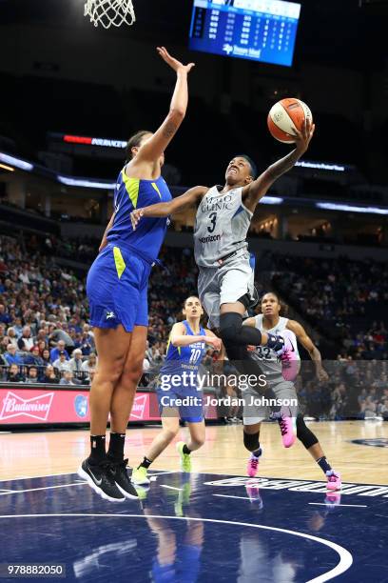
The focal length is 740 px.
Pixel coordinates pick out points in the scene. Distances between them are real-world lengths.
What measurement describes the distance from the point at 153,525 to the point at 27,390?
9.81 metres

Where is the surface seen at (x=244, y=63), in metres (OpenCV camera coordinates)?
(2.84, -12.73, 41.53)

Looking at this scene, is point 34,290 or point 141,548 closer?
point 141,548

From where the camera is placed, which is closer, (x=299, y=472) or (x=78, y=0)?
(x=299, y=472)

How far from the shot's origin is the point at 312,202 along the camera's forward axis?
3772 centimetres

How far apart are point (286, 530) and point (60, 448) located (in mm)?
7240

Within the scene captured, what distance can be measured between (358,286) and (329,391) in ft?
40.2

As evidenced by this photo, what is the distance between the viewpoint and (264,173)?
5672mm

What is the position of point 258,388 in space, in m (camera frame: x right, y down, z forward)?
(0.63, 0.95, 7.35)

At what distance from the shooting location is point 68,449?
11984 mm

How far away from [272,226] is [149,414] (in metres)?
24.8

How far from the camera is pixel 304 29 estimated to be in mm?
35281

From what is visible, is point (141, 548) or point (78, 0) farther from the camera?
point (78, 0)

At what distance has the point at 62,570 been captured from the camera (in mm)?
4148

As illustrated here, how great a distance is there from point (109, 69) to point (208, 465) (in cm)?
3245

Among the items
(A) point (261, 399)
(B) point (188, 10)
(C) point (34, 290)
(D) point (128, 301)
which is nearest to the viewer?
(D) point (128, 301)

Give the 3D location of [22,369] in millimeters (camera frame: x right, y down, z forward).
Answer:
(-3455, 1560, 14953)

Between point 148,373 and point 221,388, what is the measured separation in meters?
2.55

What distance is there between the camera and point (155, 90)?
39719 mm

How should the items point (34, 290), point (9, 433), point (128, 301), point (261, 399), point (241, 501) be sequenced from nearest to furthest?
point (128, 301), point (241, 501), point (261, 399), point (9, 433), point (34, 290)

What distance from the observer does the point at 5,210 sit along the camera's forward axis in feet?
97.9

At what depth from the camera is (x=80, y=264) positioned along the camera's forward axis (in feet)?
98.7

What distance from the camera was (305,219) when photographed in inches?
1677
